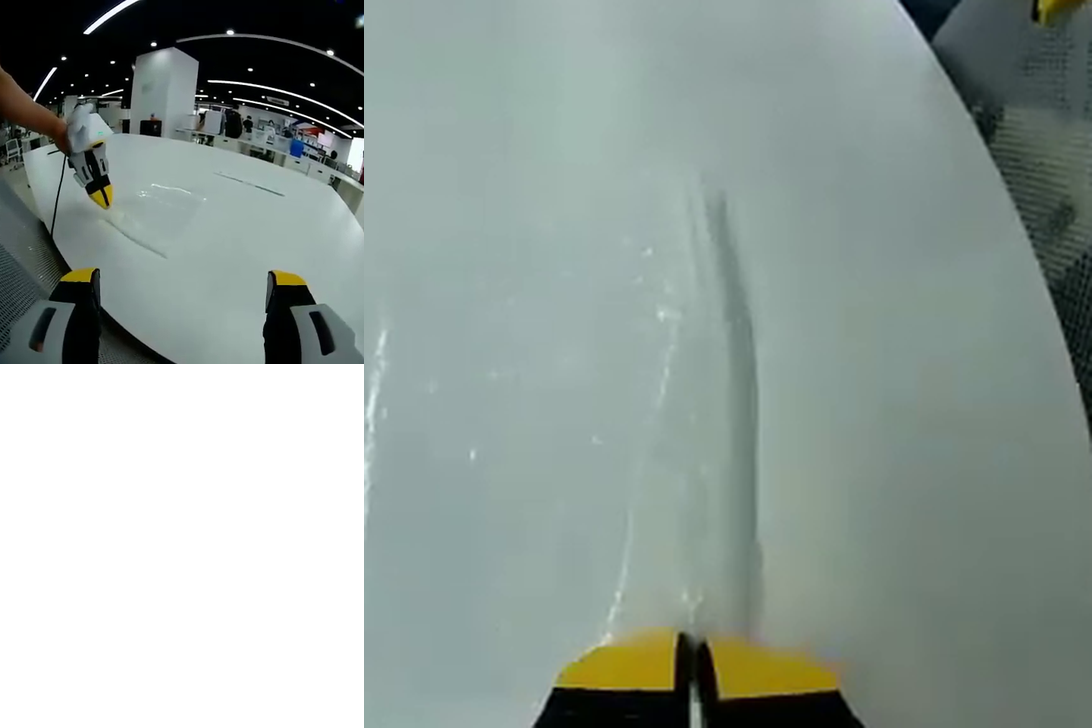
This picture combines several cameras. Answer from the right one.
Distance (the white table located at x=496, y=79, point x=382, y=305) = 6.3 inches
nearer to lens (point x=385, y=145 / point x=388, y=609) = point x=388, y=609
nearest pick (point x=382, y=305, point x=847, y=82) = point x=382, y=305
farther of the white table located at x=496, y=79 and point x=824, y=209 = the white table located at x=496, y=79
